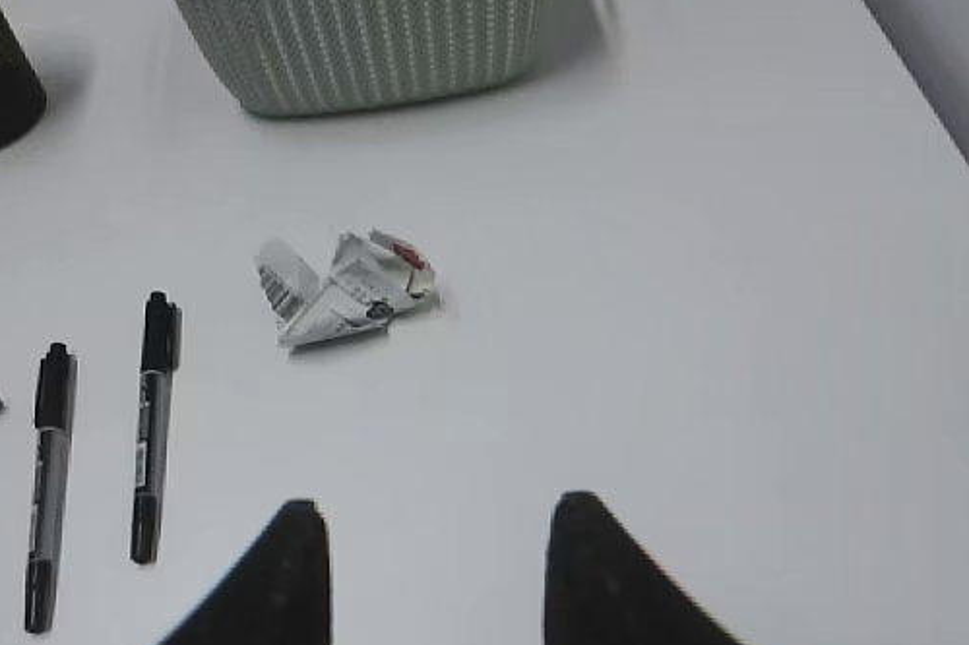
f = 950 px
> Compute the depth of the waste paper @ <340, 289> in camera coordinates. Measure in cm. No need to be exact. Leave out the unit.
43
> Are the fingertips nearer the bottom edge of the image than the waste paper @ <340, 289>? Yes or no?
yes
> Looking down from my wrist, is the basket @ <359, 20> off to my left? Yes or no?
yes
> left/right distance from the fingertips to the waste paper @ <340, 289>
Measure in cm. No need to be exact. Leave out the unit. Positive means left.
4
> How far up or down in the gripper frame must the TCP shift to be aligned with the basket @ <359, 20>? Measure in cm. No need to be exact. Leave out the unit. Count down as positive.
-4
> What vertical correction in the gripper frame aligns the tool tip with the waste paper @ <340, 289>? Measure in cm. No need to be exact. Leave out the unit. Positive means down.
7
